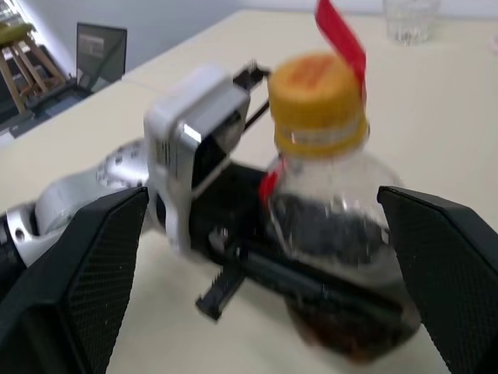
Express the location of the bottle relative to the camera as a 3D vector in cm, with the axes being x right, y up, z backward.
3.4, 0.9, -11.3
